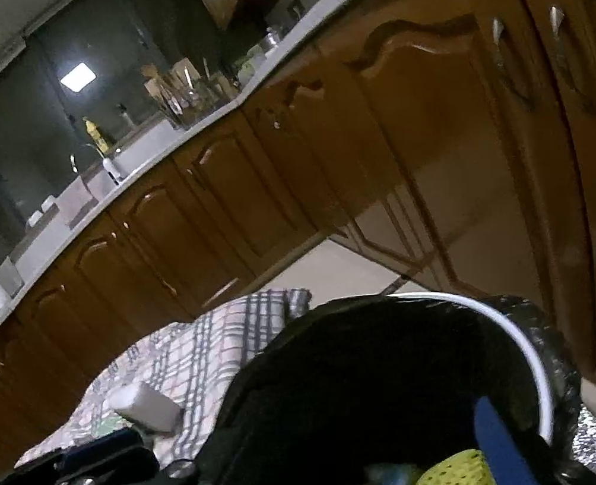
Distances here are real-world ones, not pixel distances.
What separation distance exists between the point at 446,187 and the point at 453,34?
0.973 feet

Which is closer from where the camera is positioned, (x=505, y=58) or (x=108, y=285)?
(x=505, y=58)

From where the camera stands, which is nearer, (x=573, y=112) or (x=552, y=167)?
(x=573, y=112)

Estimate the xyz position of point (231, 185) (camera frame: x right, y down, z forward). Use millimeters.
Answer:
(-293, -251, 1567)

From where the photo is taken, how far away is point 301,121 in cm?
100.1

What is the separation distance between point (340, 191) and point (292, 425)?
916 mm

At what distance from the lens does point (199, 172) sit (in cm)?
151.9

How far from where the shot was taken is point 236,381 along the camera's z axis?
241mm

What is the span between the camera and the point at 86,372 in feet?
4.940

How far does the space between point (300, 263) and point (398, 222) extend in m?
0.848

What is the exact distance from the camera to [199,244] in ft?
5.181

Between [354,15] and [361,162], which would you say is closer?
[354,15]

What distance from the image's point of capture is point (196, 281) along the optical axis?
160.3 centimetres

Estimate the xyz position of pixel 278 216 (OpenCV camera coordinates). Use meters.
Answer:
(-0.089, -0.120, 1.661)

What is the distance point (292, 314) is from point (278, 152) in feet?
3.477

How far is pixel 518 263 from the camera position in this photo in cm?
52.4

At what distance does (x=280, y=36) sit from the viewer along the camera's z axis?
56.13 inches

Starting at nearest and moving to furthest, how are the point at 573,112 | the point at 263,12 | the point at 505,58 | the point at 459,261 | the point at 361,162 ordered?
1. the point at 573,112
2. the point at 505,58
3. the point at 459,261
4. the point at 361,162
5. the point at 263,12

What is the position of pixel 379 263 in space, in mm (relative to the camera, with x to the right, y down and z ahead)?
(285, 72, 1262)

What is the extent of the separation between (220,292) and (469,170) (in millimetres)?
1340

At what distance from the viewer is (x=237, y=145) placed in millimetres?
1538

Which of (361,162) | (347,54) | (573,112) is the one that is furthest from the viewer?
(361,162)

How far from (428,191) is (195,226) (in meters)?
1.137
